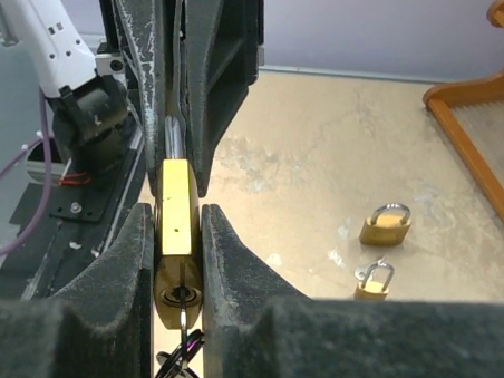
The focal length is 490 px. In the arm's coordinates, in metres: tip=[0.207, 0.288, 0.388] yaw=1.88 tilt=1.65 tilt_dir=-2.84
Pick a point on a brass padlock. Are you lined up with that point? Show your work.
Brass padlock: at (385, 226)
Going straight down, the gripper lands at: (181, 211)
Gap right in the picture ≈ 0.196 m
Gap up in the picture ≈ 0.222 m, after correcting for the viewing angle (in raw pixels, the point is below the landing spot)
Picture right, in the arm's axes = (cos(yaw), sin(yaw)) = (cos(1.88), sin(1.88)) = (-0.304, 0.953)
Picture up, in the arm's axes = (-sin(yaw), cos(yaw)) = (-0.953, -0.304)
Move = gap right * picture right + gap up * picture up = 0.196 * (-0.304, 0.953) + 0.222 * (-0.953, -0.304) = (-0.271, 0.119) m
New position = tip + move = (0.207, 0.288) + (-0.271, 0.119) = (-0.064, 0.407) m
Distance to move = sqrt((-0.271)^2 + 0.119^2) = 0.296 m
Lined up (within 0.02 m)? 0.296 >= 0.02, so no
